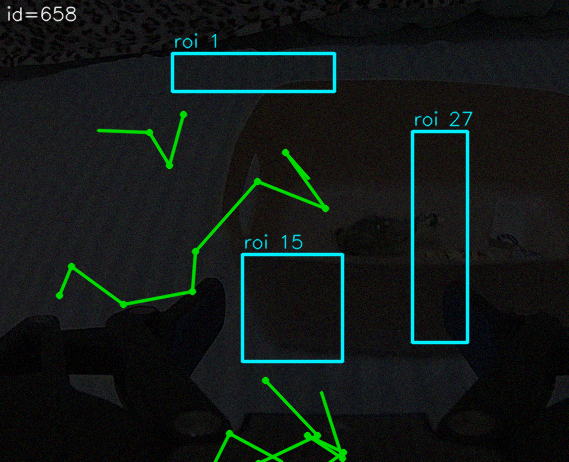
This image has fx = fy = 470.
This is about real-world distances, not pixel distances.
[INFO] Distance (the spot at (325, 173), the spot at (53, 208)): 280 mm.
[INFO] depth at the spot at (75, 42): 649 mm.
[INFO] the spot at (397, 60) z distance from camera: 608 mm.
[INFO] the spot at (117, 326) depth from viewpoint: 95 mm.
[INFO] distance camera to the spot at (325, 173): 424 mm.
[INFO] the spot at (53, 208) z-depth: 440 mm.
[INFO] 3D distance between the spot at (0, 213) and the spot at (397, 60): 547 mm.
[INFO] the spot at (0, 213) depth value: 441 mm.
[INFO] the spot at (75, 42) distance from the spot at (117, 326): 704 mm.
